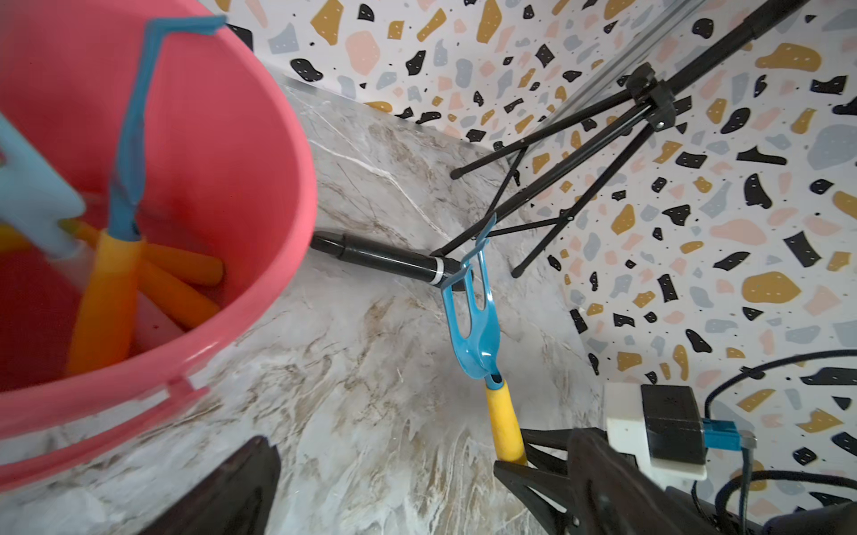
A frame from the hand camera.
Prompt: Should someone who says the yellow handle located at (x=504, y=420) appears right of the gripper in the wrist camera view be corrected?
Response: no

Prompt: The pink bucket located at (x=230, y=184) would fall on which page of a book spread, left or right, if the image is printed as-is?
Response: left

Prompt: Should a hand pushing the yellow handle toward the gripper rest on its left side, camera's view?
Response: no

Prompt: After a pan to centre the pink bucket located at (x=230, y=184) that stops halfway, on which side of centre does the pink bucket located at (x=230, y=184) remain, right or left?
Response: left

